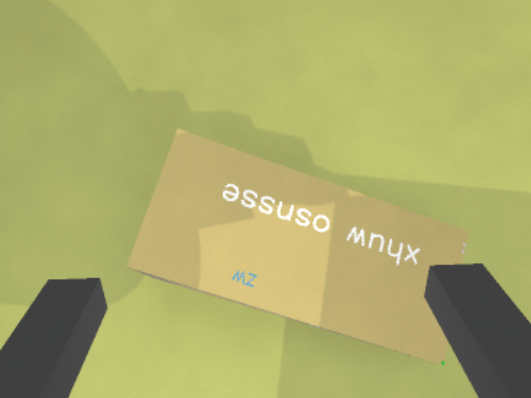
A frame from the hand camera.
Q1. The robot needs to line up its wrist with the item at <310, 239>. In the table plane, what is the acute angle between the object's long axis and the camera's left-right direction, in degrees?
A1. Roughly 16°.

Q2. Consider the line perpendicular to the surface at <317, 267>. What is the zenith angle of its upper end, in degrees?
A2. Roughly 15°.

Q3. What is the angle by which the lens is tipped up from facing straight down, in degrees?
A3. Roughly 18°.

